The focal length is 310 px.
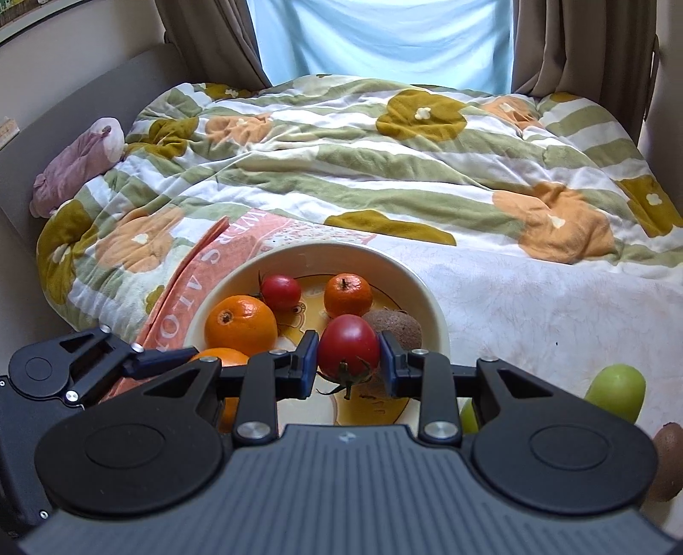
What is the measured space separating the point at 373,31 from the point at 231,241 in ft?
4.14

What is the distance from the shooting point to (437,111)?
775 mm

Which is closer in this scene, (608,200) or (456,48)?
(608,200)

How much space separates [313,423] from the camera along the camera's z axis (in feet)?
0.67

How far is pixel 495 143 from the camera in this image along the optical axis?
65.8 cm

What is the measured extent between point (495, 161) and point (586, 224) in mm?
254

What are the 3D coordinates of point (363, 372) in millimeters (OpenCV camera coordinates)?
(8, 47, 129)

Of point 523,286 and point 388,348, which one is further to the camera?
point 523,286

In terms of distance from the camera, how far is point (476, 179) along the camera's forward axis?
66.6 centimetres

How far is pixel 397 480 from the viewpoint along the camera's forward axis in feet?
0.14

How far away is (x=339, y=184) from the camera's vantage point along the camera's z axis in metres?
0.71

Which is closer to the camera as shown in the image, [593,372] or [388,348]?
[388,348]

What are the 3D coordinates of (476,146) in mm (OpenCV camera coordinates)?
(312, -276, 676)

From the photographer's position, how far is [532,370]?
209 mm

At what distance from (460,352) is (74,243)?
0.98m

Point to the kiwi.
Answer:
[399,326]

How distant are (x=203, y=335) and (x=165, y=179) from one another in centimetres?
76.1

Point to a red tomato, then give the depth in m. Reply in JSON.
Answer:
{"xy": [348, 349], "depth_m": 0.129}

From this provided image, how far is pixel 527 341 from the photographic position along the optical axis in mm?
225
